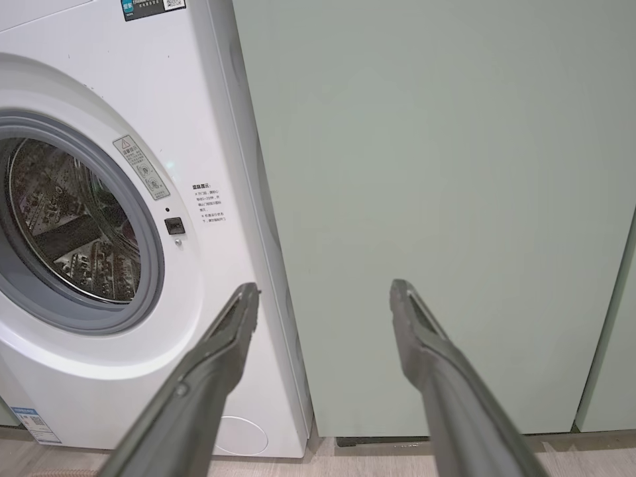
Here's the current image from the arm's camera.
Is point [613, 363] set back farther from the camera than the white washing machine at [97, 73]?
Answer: Yes
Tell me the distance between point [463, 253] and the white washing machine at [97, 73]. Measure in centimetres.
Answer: 47.2
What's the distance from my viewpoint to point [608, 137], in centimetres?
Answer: 33.5
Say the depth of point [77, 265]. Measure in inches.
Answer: 28.8
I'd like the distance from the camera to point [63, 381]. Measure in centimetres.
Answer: 58.4
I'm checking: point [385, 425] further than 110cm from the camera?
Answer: No
